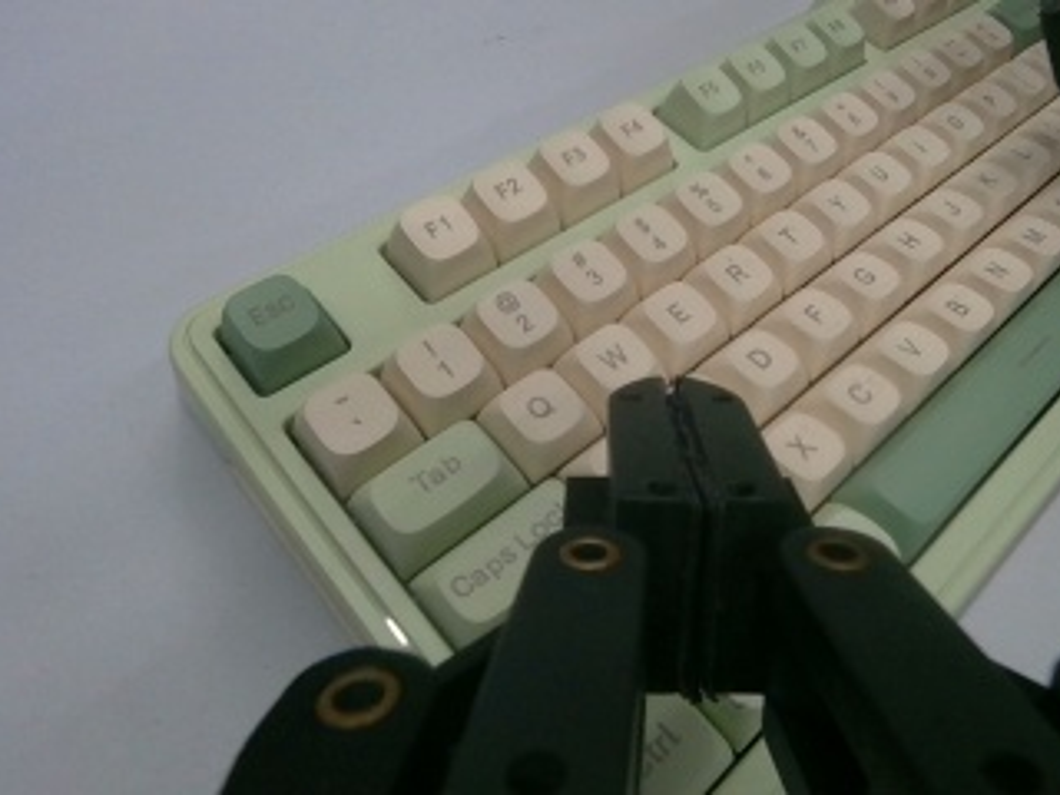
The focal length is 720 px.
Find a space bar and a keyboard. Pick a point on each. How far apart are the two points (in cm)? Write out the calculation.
Space bar: at (915, 478), depth: about 13.7 cm
Keyboard: at (882, 236), depth: about 17.3 cm
Offset in the image plane: about 5.5 cm
Depth offset = 17.3 - 13.7 = 3.6 cm
Straight-line distance = sqrt(offset in the image plane^2 + depth offset^2) = sqrt(5.5^2 + 3.6^2) = 6.6 cm
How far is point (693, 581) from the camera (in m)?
0.073
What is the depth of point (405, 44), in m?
0.259
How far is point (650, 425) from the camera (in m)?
0.085
